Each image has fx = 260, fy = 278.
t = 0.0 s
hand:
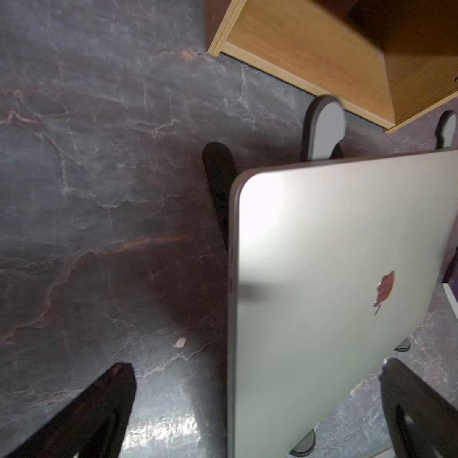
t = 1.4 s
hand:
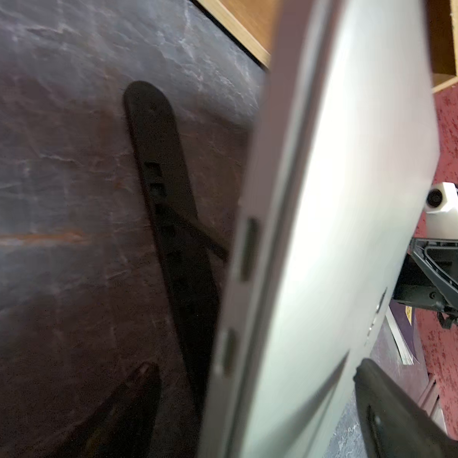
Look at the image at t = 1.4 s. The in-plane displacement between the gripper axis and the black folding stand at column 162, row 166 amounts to 52 mm to the left and 52 mm up.
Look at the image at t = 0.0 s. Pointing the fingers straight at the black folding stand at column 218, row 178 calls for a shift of 35 mm to the left and 20 mm up.
